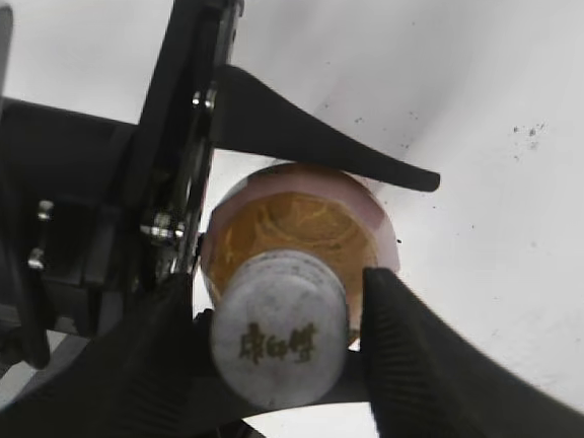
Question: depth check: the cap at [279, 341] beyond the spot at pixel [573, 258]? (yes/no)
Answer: no

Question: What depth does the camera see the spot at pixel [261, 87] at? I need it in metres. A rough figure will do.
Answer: roughly 0.13 metres

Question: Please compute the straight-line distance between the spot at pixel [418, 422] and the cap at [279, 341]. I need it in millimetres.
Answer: roughly 29 millimetres

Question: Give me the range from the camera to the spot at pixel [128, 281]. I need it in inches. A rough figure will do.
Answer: roughly 5 inches

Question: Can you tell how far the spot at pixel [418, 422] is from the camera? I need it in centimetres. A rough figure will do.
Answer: roughly 8 centimetres

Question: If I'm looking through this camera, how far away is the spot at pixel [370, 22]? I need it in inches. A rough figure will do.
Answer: roughly 11 inches

